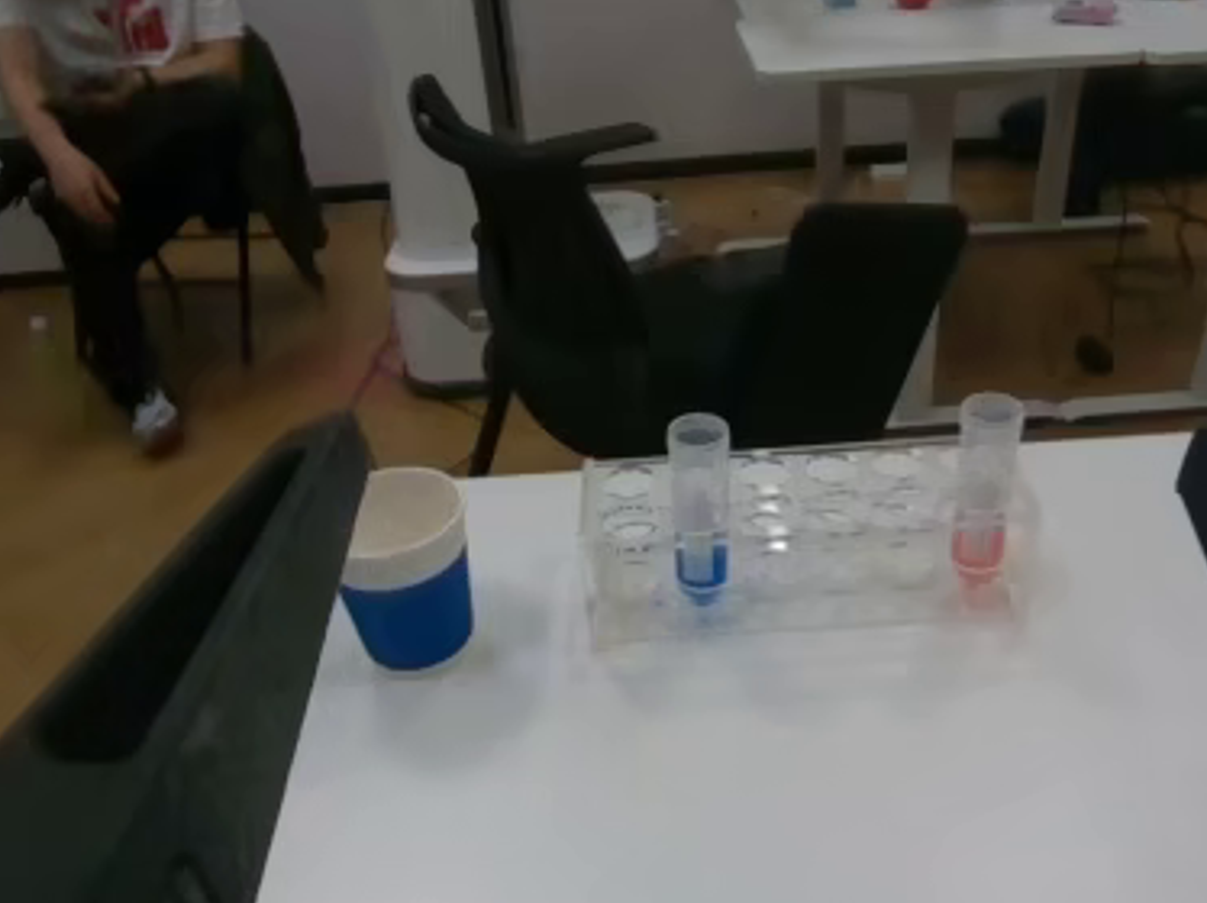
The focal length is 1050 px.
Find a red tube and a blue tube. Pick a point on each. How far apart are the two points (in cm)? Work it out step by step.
Red tube: pixel (989, 495), depth ≈ 52.2 cm
Blue tube: pixel (698, 511), depth ≈ 51.6 cm
Offset in the image plane ≈ 14.6 cm
Depth offset = 52.2 − 51.6 = 0.6 cm
Total distance = √(offset in the image plane² + depth offset²) = √(14.6² + 0.6²) = 14.6 cm
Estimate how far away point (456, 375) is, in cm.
224.9
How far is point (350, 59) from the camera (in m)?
3.108
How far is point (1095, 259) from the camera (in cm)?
265.7
